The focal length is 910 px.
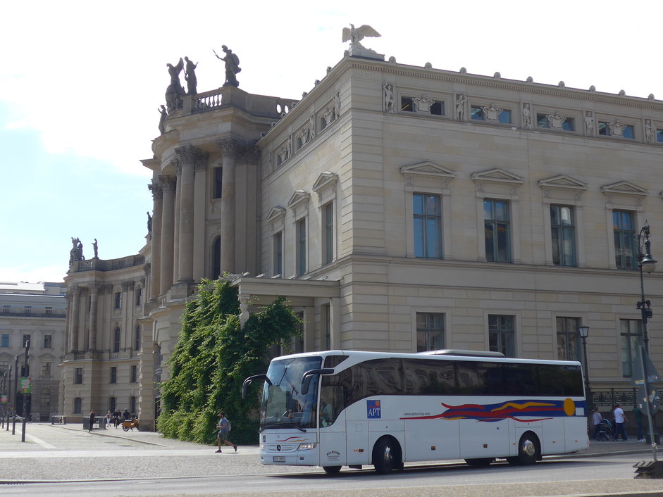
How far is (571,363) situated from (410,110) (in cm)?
1739

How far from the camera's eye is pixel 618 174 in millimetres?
47496

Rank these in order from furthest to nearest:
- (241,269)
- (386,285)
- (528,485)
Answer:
(241,269) > (386,285) > (528,485)

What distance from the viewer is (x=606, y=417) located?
43.8 meters

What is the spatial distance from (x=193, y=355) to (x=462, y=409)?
24.6 metres

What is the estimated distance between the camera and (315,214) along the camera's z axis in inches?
1863

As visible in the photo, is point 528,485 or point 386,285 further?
point 386,285

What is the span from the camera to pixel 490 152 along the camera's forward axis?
4492 cm

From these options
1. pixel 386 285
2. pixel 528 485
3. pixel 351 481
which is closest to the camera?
pixel 528 485

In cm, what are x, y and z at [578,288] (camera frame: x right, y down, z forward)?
(1232, 199, 4560)

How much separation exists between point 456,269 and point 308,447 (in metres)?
19.7

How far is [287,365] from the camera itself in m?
26.8

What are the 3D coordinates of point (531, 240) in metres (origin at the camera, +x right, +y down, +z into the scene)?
(9.91, -0.40, 45.17)

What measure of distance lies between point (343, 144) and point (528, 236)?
10241 mm

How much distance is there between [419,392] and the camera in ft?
88.2

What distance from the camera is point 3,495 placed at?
19349mm

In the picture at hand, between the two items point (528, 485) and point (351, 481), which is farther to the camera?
point (351, 481)

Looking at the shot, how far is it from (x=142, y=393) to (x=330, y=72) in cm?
3277

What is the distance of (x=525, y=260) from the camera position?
44896mm

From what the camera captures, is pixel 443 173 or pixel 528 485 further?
pixel 443 173

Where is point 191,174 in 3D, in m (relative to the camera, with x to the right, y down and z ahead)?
(-9.17, -4.89, 59.84)

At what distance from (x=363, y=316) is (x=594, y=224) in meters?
13.8

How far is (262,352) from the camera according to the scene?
4360 cm
